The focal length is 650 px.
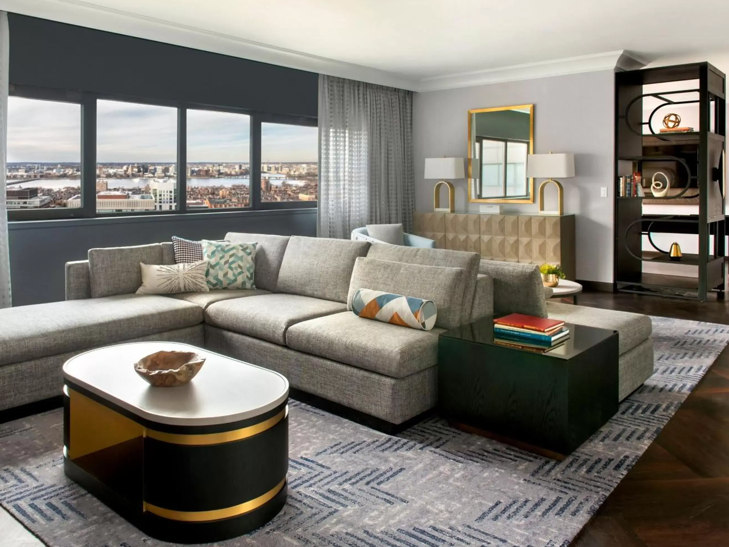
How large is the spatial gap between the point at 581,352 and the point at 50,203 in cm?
439

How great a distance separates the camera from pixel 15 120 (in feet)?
16.5

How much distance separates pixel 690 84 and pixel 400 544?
25.4ft

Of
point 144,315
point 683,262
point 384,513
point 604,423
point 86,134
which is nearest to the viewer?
point 384,513

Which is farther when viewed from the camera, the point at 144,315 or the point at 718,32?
the point at 718,32

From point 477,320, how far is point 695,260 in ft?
14.0

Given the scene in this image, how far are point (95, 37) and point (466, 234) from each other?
4.35 metres

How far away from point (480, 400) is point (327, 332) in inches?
32.6

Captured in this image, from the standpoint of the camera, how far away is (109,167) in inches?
221

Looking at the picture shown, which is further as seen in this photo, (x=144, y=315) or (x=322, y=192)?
(x=322, y=192)

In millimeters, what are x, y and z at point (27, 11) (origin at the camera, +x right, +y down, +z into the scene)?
(-2411, -1872, 4610)

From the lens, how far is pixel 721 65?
7288 millimetres

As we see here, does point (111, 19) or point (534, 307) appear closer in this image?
point (534, 307)

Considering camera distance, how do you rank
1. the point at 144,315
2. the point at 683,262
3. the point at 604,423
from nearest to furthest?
the point at 604,423
the point at 144,315
the point at 683,262

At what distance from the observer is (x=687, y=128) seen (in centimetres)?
648

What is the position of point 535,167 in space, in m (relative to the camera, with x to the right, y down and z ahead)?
(1.84, -1.14, 6.95)

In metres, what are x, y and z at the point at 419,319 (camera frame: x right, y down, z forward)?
(0.27, 0.23, 3.20)

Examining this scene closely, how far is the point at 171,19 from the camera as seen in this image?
5217mm

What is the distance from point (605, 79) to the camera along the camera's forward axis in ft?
22.0

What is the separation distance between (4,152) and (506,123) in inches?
204

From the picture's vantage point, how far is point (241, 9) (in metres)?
4.92

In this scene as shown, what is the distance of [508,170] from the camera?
7559mm

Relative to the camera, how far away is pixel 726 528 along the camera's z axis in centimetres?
218
